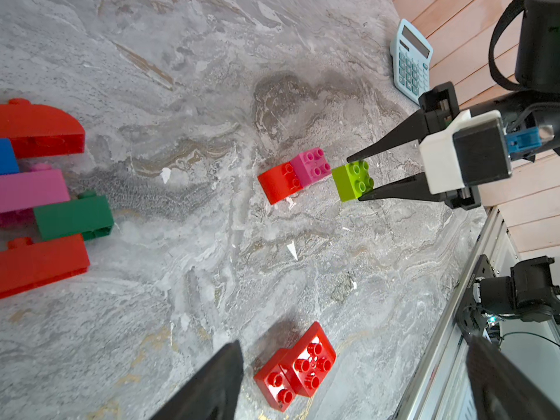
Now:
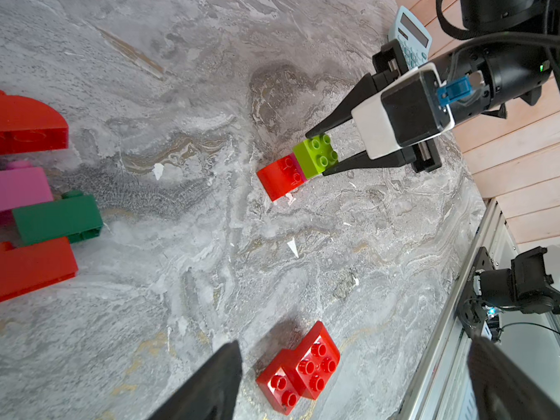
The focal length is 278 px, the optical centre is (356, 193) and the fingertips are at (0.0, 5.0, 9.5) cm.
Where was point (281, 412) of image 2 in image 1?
[278, 409]
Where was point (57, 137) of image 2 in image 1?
[75, 143]
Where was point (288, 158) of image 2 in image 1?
[288, 164]
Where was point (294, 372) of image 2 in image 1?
[291, 370]
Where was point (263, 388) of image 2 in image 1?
[261, 385]
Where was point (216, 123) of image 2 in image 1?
[221, 130]
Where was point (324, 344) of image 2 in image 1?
[320, 344]
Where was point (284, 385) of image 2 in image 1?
[280, 382]
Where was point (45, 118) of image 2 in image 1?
[64, 125]
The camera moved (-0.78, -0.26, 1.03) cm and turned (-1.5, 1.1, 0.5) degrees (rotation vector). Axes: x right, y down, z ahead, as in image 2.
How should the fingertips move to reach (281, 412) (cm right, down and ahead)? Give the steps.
Match in image 1: (278, 409)
Lens distortion: small
Without the rotation = (278, 409) rotated by (1.5, -1.1, -0.5) degrees = (276, 399)
Shift in y = 399 − 412 = -13 px
Pixels from centre = 399 − 193 = 206 px
Depth = (focal length × move down − pixels from centre × move ahead) / shift = (278 × (-0.26) − 206 × 1.03) / (-13) = (-72.28 − 212.18) / (-13) = -284.46 / (-13) = 21.9 cm
Right of the camera ≈ -5.8 cm
Down from the camera ≈ 16.2 cm
From the fingertips = (right, down, depth) − fingertips = (-5.8, 16.2, 21.9) − (0.0, 5.0, 9.5) = (-5.8, 11.2, 12.4) cm
Between the fingers? no
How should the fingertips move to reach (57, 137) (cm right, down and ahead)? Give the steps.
Match in image 1: (75, 143)
Lens distortion: small
Without the rotation = (75, 143) rotated by (1.5, -1.1, -0.5) degrees = (62, 137)
Shift in x = 62 − 57 = 5 px, too small to triangulate
Depth by eye ≈ 16.8 cm
Right of the camera ≈ -18.1 cm
Down from the camera ≈ -3.2 cm
From the fingertips = (right, down, depth) − fingertips = (-18.1, -3.2, 16.8) − (0.0, 5.0, 9.5) = (-18.1, -8.2, 7.3) cm
Between the fingers? no
